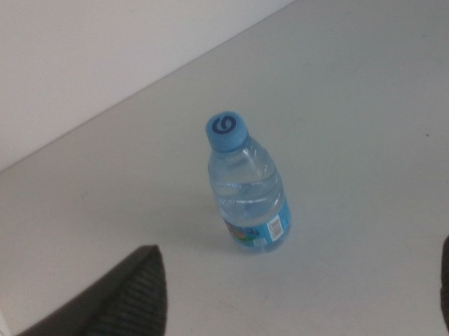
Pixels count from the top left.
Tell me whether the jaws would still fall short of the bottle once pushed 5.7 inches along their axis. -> yes
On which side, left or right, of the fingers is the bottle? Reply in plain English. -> Left, that's it.
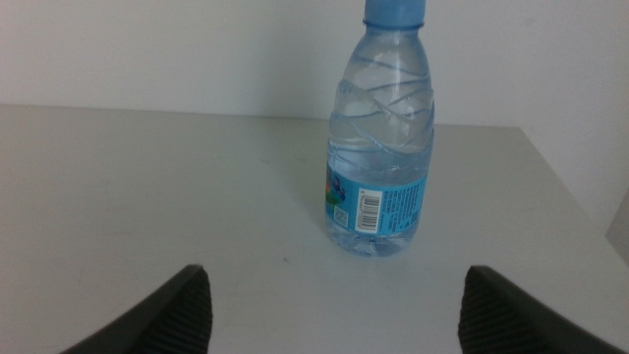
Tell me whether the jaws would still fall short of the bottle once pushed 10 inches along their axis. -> no
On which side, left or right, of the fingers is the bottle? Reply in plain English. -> Right, that's it.
